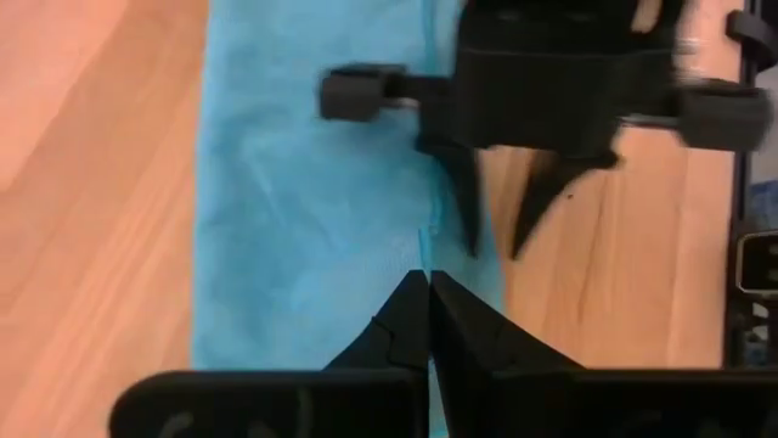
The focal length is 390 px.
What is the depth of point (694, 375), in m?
0.035
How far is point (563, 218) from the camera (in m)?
0.253
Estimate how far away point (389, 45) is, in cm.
24.1
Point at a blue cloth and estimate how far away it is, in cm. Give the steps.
Pixel: (328, 213)
Endpoints: (197, 184), (445, 184)
Size in the image = 445 − 197 = 248 px
Actual size ≈ 13.1 cm
Depth = focal length × actual size / size in the image = 390 × 13.1 / 248 = 20.6 cm
